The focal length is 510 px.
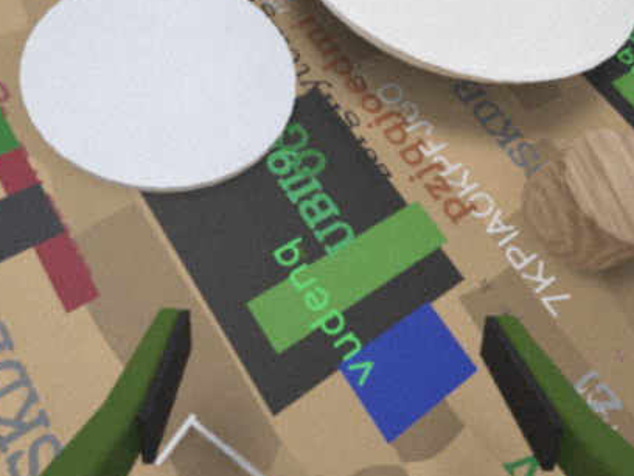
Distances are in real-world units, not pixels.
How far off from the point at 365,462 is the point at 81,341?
0.314 ft

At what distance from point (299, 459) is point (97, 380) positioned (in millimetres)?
66

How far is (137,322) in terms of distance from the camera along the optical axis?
165 millimetres

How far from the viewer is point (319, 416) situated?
167 millimetres

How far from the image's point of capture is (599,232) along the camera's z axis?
0.601ft

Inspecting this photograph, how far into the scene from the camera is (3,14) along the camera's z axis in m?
0.19

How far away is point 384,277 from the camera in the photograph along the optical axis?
18.9cm

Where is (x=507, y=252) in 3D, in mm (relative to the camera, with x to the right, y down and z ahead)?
(74, 5, 204)

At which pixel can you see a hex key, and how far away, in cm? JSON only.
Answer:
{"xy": [230, 455], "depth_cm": 15.5}

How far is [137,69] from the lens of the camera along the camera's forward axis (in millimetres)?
193

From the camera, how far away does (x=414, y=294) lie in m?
0.19

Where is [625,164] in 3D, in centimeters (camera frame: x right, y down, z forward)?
(11.4, -2.8, 19.4)

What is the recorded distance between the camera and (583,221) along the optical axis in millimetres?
185

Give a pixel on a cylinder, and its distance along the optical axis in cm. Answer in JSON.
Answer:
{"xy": [603, 201], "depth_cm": 18.5}

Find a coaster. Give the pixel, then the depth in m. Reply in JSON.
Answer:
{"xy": [157, 81], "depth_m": 0.193}
